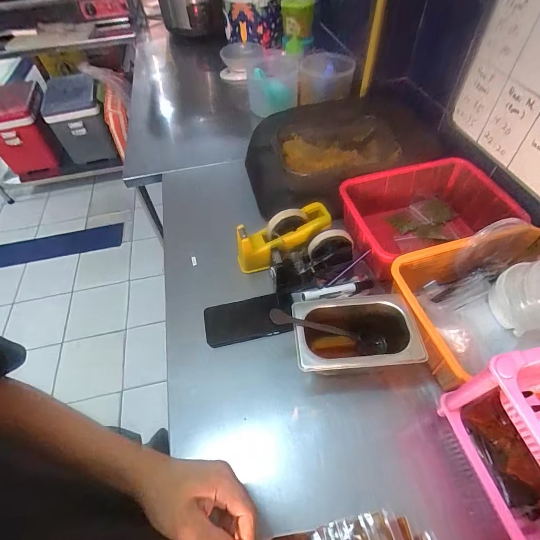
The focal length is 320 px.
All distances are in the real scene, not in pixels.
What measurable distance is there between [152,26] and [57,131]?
901 millimetres

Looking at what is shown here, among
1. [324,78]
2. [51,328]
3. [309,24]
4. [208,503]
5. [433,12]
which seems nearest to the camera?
[208,503]

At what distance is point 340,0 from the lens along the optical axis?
1.310 m

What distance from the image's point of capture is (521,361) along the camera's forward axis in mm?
343

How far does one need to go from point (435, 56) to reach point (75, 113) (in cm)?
201.6

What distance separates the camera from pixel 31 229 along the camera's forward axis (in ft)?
7.590

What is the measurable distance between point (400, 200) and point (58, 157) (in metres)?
2.376

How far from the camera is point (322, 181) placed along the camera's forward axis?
0.793 meters

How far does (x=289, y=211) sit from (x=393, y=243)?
254 millimetres

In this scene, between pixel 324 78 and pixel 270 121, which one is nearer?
pixel 270 121

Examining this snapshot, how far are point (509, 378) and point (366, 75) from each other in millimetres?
867

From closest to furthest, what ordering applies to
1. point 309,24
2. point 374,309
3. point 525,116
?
1. point 374,309
2. point 525,116
3. point 309,24

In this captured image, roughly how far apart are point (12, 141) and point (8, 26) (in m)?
0.602

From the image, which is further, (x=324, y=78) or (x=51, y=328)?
(x=51, y=328)

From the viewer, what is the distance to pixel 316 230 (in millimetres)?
620

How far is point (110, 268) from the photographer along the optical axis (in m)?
1.792

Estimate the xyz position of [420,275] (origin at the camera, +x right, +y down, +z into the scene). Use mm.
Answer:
(267, 9, 567)

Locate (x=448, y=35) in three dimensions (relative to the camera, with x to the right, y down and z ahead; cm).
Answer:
(43.5, -57.1, 78.0)

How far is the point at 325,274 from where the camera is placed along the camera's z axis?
22.96 inches

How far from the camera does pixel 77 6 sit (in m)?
1.742

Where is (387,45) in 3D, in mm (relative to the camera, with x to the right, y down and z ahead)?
(301, -579, 823)

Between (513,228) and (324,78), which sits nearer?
(513,228)

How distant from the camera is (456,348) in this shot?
0.442 meters
